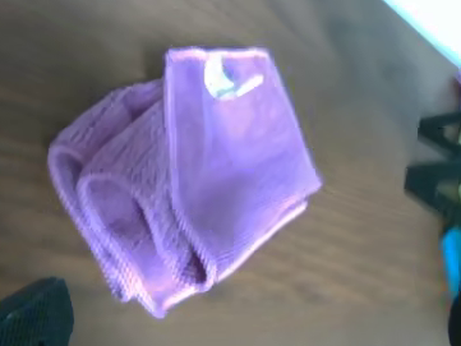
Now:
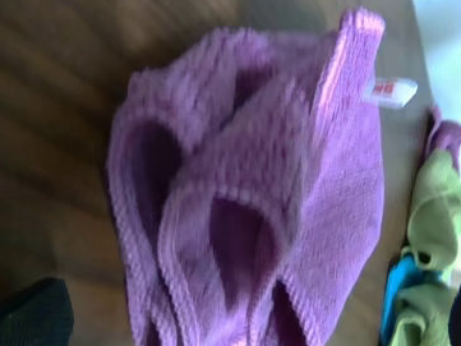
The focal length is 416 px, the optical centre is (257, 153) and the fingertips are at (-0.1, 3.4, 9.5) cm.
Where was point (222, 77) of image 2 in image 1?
[109, 116]
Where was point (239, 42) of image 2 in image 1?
[126, 94]
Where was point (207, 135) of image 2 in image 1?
[93, 150]
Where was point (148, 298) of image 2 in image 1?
[104, 260]
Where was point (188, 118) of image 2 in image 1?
[77, 145]
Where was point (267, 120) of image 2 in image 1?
[129, 135]
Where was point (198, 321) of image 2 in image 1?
[135, 265]
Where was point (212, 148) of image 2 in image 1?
[95, 156]
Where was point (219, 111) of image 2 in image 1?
[107, 134]
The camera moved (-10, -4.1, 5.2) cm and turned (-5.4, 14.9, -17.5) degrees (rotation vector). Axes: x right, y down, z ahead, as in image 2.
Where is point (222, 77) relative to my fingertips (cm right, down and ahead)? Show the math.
Same point in image 1: (109, 116)
Lens distortion: small
With the camera's turn undone = (109, 116) rotated by (5.4, -14.9, 17.5) degrees = (-3, 0)
Disparity in x = -3 - 222 = -225 px
Pixels from centre = -3 - 257 = -260 px
Depth = (focal length * move right - pixels from centre * move ahead) / disparity = (416 * (-10) - (-260) * 5.2) / (-225) = (-4160 - (-1352)) / (-225) = -2808 / (-225) = 12.5 cm
Right of the camera = (x - centre x) * depth / focal length = (222 - 257) * 12.5 / 416 = -1.1 cm
Down from the camera = (y - centre y) * depth / focal length = (77 - 153) * 12.5 / 416 = -2.3 cm
From the fingertips = (right, down, depth) - fingertips = (-1.1, -2.3, 12.5) - (-0.1, 3.4, 9.5) = (-1.0, -5.7, 3.0) cm
Would closing now pinch that exact spot? no
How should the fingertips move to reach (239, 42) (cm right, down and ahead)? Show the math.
Same point in image 1: (126, 94)
Lens distortion: small
With the camera's turn undone = (126, 94) rotated by (5.4, -14.9, 17.5) degrees = (25, -17)
Disparity in x = 25 - 239 = -214 px
Pixels from centre = 25 - 257 = -232 px
Depth = (focal length * move right - pixels from centre * move ahead) / disparity = (416 * (-10) - (-232) * 5.2) / (-214) = (-4160 - (-1206.4)) / (-214) = -2953.6 / (-214) = 13.8 cm
Right of the camera = (x - centre x) * depth / focal length = (239 - 257) * 13.8 / 416 = -0.6 cm
Down from the camera = (y - centre y) * depth / focal length = (42 - 153) * 13.8 / 416 = -3.7 cm
From the fingertips = (right, down, depth) - fingertips = (-0.6, -3.7, 13.8) - (-0.1, 3.4, 9.5) = (-0.5, -7.1, 4.3) cm
Would closing now pinch that exact spot? no
